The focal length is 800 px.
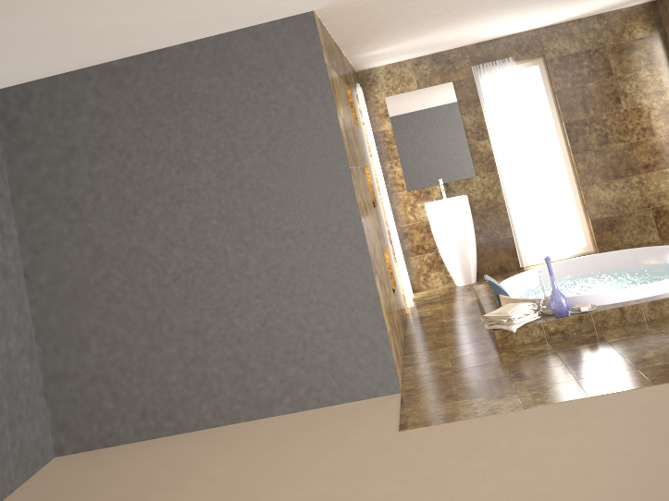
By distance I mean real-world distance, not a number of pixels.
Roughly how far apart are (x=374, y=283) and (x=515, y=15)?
346 cm

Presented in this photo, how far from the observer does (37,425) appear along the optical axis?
545 cm

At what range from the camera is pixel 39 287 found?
551 cm

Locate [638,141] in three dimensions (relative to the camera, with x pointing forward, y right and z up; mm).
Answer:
(8681, 3253, 1167)

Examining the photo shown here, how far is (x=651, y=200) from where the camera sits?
8744 mm

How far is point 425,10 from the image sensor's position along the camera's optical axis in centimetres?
604

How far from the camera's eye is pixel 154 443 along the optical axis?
5.44m

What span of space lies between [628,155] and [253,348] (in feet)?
17.1

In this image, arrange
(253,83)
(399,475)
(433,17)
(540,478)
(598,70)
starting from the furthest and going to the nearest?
(598,70) > (433,17) > (253,83) > (399,475) > (540,478)

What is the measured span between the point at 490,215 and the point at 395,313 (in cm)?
294

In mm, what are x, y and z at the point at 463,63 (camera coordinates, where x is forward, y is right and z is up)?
(8771, 1443, 2064)

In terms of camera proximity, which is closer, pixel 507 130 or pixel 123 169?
pixel 123 169

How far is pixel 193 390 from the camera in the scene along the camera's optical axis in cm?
547

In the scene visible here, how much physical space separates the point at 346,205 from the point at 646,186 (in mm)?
4776

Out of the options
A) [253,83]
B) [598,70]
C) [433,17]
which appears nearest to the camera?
[253,83]

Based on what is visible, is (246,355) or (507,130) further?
(507,130)

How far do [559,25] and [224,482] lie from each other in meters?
6.30

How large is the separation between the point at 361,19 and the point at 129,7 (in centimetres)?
227

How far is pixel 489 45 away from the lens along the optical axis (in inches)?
343

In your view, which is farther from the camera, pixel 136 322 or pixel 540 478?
pixel 136 322

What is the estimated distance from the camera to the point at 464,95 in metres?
8.81

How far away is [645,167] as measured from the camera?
871 cm

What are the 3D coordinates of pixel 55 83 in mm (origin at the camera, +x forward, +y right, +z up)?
(5350, -1935, 1132)
